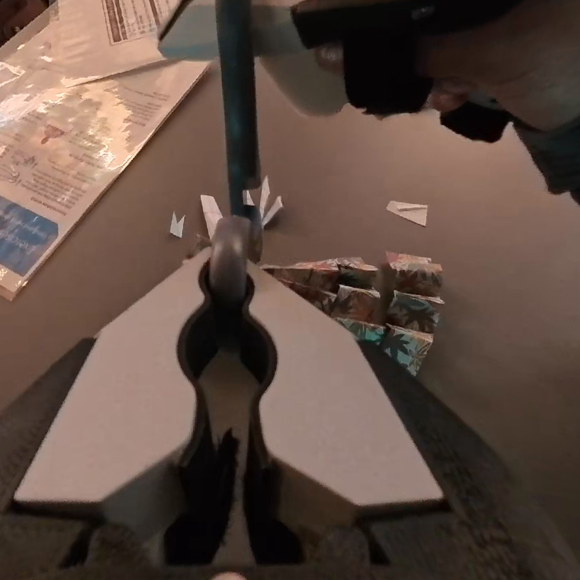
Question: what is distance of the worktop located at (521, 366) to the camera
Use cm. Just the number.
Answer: 28.4

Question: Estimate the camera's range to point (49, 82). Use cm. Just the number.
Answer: 42.2

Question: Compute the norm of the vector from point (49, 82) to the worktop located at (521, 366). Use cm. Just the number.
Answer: 47.6

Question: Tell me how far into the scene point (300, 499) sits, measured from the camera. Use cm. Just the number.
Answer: 6.9

